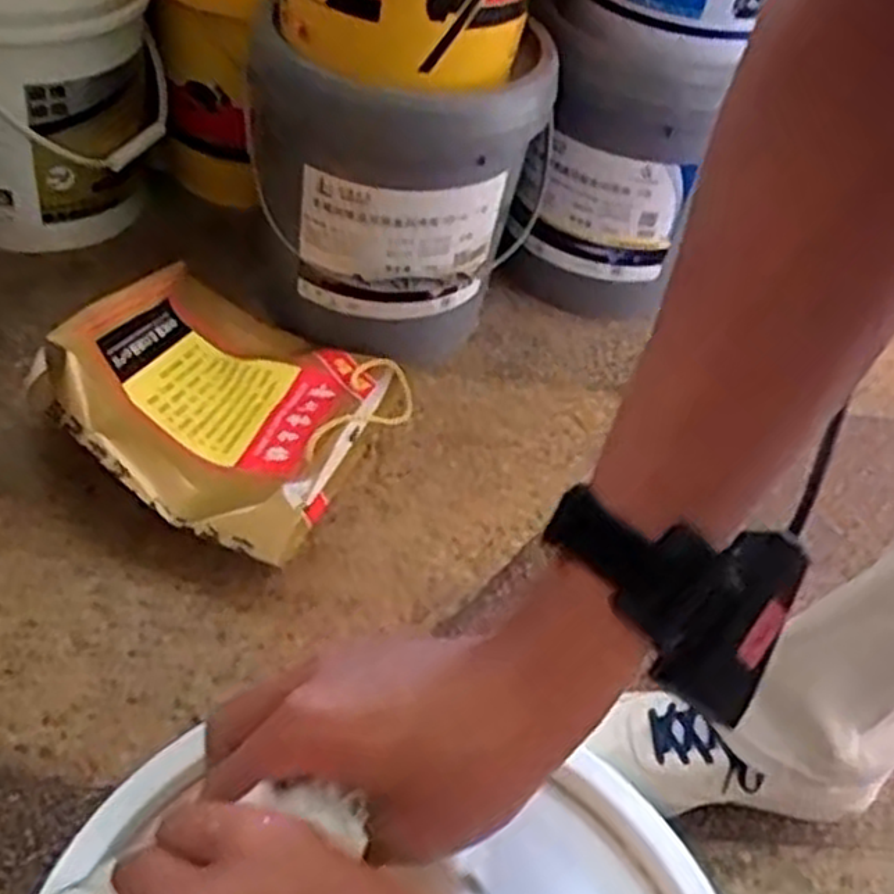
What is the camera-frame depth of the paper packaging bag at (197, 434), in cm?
93.2
